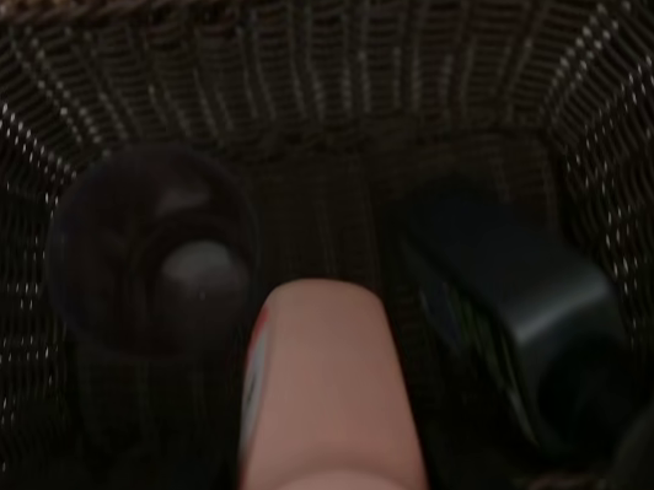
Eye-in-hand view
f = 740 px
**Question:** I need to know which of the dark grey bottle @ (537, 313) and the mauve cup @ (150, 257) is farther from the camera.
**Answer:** mauve cup

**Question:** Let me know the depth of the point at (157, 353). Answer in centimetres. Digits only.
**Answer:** 32.4

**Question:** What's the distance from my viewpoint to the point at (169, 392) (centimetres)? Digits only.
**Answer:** 32.0

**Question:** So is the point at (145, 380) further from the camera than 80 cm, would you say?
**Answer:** no

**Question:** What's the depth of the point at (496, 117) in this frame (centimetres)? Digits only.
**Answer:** 35.2

